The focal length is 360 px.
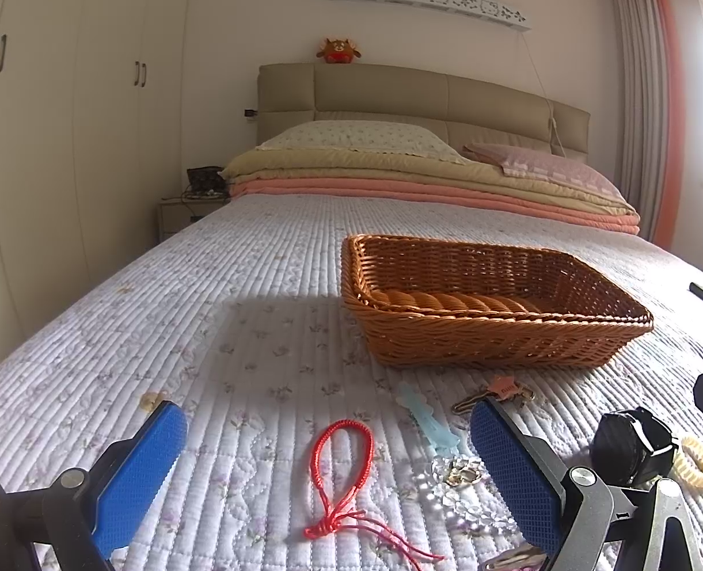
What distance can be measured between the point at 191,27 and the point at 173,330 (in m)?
2.083

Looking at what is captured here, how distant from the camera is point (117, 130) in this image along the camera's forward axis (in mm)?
1143

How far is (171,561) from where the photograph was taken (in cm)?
10.4

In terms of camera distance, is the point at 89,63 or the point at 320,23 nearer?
the point at 89,63

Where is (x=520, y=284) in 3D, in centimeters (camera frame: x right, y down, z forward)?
(19.8, -0.4, 38.2)

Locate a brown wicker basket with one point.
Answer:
(495, 303)

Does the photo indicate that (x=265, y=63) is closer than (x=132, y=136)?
No

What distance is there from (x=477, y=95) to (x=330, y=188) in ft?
3.510

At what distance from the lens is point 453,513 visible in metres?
0.145

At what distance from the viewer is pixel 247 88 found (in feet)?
5.440

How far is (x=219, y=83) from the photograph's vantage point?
1635 millimetres

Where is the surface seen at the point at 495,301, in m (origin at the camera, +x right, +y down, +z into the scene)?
(0.157, 0.016, 0.364)

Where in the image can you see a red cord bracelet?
(342,490)

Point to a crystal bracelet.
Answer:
[461, 485]

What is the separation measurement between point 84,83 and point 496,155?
1578 millimetres

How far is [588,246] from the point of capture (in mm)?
793

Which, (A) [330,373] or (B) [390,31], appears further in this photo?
(B) [390,31]

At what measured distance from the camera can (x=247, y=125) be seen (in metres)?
1.736

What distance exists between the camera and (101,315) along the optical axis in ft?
0.983

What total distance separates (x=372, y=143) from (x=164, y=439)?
3.949 feet
